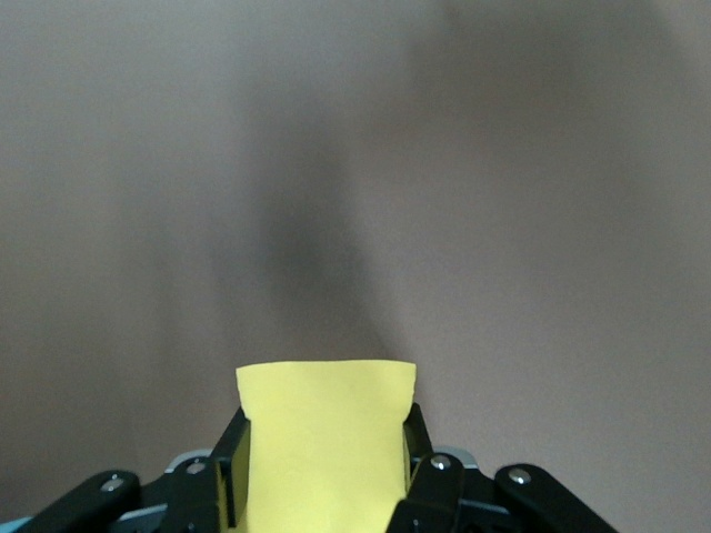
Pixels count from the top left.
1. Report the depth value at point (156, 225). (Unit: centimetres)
24.2 cm
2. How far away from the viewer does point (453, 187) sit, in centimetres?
24.3 cm
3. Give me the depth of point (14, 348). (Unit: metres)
0.224 m
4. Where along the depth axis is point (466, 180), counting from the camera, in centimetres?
24.4 cm
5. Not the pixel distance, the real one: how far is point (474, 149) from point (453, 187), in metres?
0.028 m
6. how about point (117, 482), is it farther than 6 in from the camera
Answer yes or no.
no
